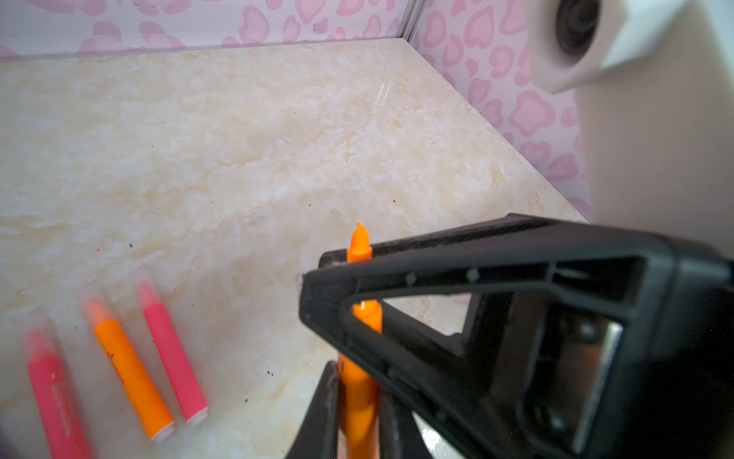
Operator: What is the Euclidean distance between the orange pen at column 359, row 406 and the spot at column 221, row 342?
A. 42 mm
B. 122 mm
C. 72 mm
D. 208 mm
Robot: D.
Operator: distance camera the orange pen at column 359, row 406
A. 75 mm
B. 133 mm
C. 42 mm
Robot: A.
Operator: What's the range from the camera to the spot at column 414, row 61?
A. 2881 mm
B. 1038 mm
C. 623 mm
D. 1729 mm
Robot: C.
